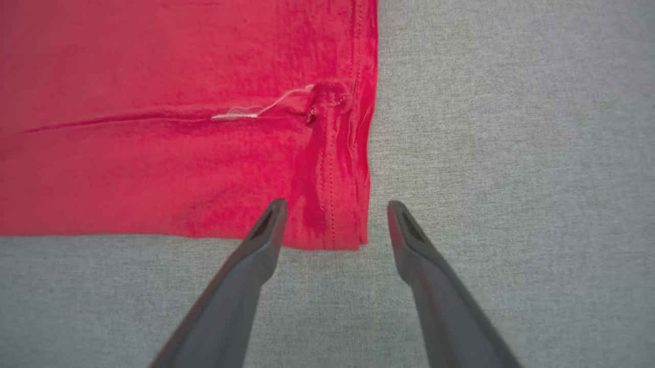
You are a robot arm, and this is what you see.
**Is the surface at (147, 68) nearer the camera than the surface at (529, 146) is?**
No.

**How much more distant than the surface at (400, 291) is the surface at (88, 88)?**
29 millimetres.

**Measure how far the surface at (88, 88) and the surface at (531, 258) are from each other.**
297 millimetres.

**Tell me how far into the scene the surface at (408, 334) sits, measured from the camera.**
133 millimetres.

